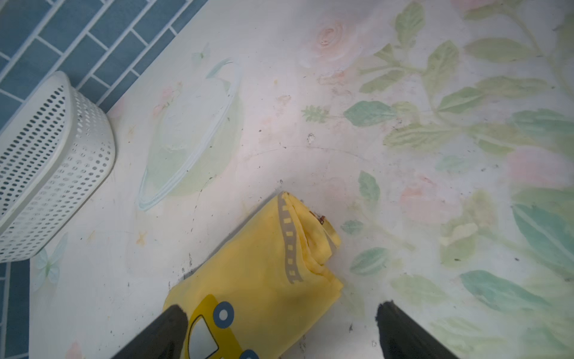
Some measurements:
L/R offset from the jaws to the pillowcase: Left: 0.018 m
remaining end effector advance to the pillowcase: 0.072 m
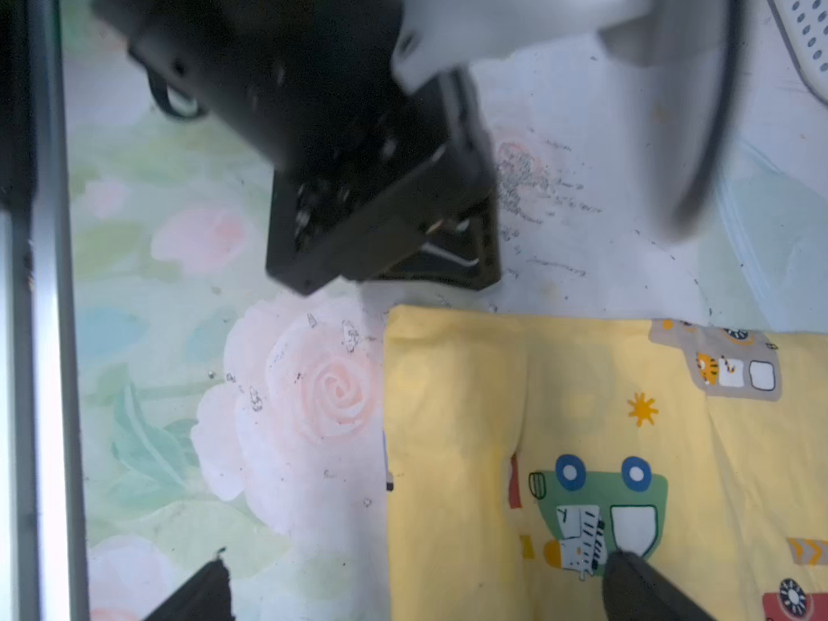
L/R offset from the jaws to the pillowcase at [717, 441]: Right: 0.193 m
remaining end effector advance to the pillowcase at [717, 441]: 0.133 m
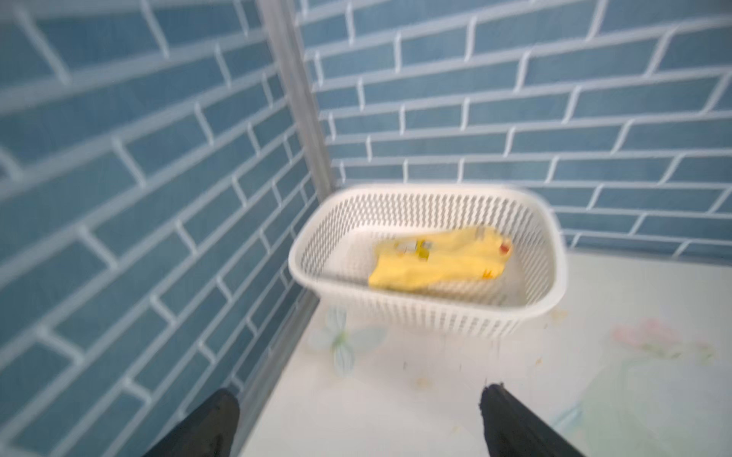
L/R offset from the jaws to the white perforated plastic basket at [435, 320]: Right: 0.099 m
remaining end effector advance to the yellow printed cloth pillowcase at [435, 261]: 0.254 m
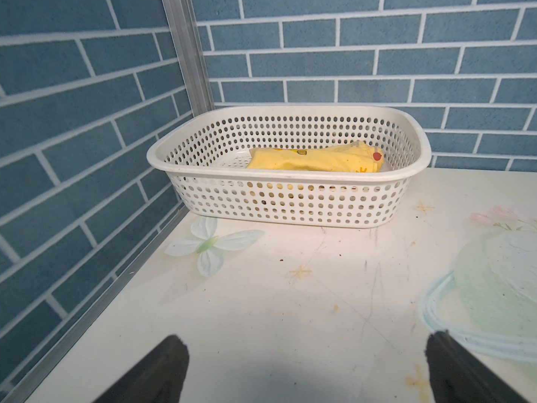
L/R offset from the jaws to the white perforated basket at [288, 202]: Left: 0.022 m
remaining end effector advance to the white perforated basket: 0.200 m
